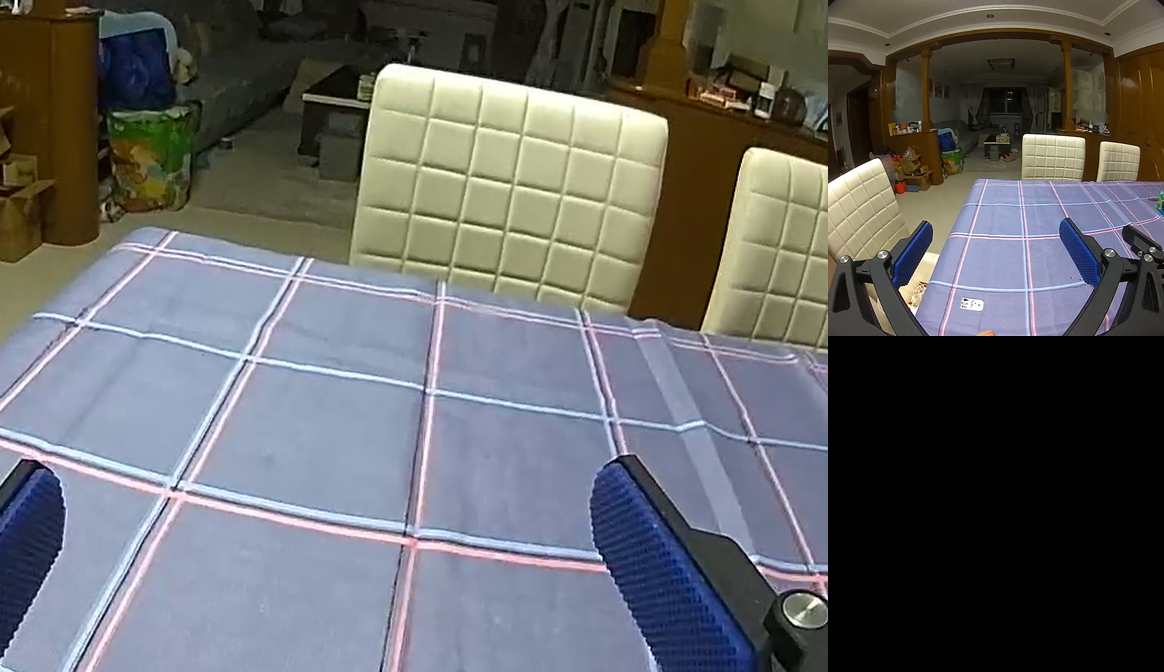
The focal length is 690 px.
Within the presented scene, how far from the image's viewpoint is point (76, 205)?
229.8cm

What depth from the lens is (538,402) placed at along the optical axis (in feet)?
1.897

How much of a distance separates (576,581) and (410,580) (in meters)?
0.106

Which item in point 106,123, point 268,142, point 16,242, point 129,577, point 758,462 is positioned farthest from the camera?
point 268,142

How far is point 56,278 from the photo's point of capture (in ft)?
6.992

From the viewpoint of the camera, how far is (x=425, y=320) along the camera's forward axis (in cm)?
67.2

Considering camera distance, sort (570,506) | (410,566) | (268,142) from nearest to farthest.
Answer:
1. (410,566)
2. (570,506)
3. (268,142)

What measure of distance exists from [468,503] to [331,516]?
0.095 m

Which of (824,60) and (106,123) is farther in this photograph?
(106,123)

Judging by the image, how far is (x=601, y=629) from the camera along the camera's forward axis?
376 millimetres

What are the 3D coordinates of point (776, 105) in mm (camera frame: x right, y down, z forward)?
(1251, -744, 2010)

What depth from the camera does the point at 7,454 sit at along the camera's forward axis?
402 millimetres

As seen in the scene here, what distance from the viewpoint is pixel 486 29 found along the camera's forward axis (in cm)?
509.6

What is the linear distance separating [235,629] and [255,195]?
9.664ft

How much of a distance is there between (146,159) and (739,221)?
7.923ft

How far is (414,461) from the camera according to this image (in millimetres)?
486

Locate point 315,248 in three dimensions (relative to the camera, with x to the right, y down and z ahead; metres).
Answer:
(-0.389, -0.349, 2.693)

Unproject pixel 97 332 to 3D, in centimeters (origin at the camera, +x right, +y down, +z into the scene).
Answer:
(-27.1, 0.0, 55.0)

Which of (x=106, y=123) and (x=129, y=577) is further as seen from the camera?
(x=106, y=123)

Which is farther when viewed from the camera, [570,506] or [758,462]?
[758,462]

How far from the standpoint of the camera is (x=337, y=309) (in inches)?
26.10

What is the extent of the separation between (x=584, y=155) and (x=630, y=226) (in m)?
0.111

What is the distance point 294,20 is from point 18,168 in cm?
361.3
